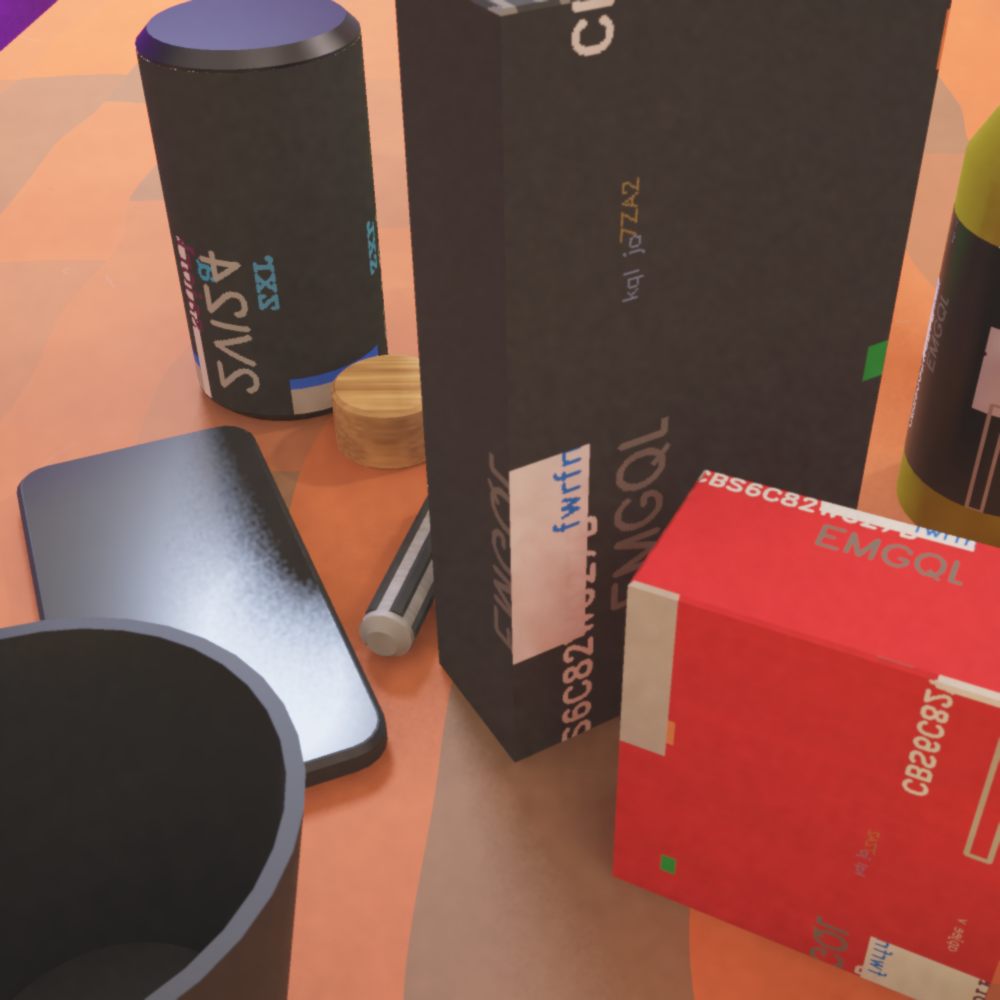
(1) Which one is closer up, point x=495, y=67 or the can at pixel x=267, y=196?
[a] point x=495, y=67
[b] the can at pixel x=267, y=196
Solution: a
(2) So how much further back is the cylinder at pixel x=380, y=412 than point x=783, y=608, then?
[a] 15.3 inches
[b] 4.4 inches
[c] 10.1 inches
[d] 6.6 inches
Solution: d
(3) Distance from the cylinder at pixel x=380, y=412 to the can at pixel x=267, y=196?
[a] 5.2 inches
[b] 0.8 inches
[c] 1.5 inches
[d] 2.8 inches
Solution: d
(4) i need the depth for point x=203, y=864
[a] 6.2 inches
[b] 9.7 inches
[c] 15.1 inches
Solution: b
